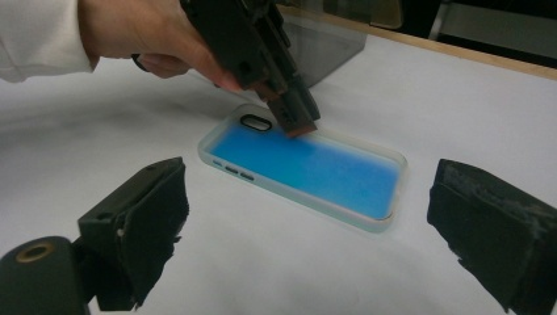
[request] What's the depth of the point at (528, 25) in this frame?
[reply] ~132.8 centimetres
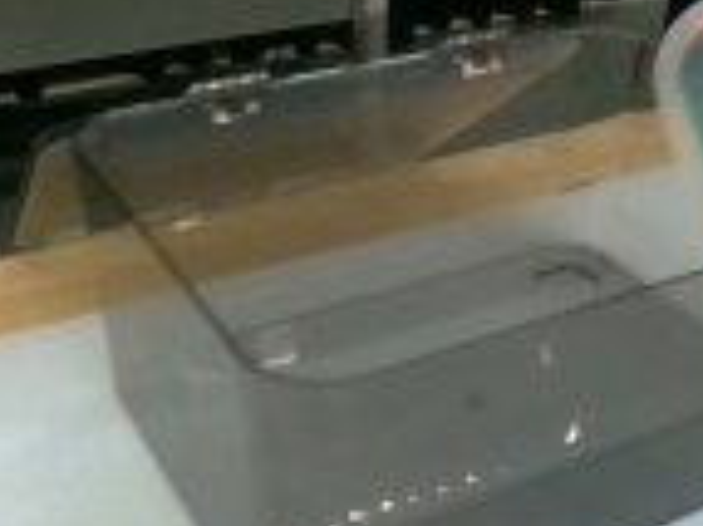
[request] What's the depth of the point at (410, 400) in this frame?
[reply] ~24.9 centimetres
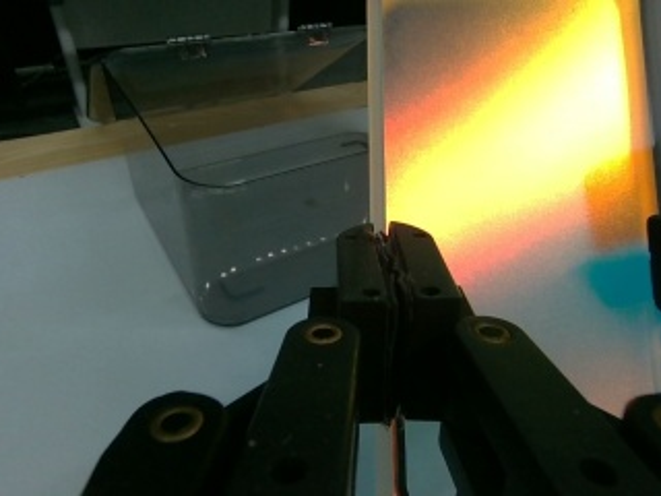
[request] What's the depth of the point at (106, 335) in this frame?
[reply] ~24.6 centimetres
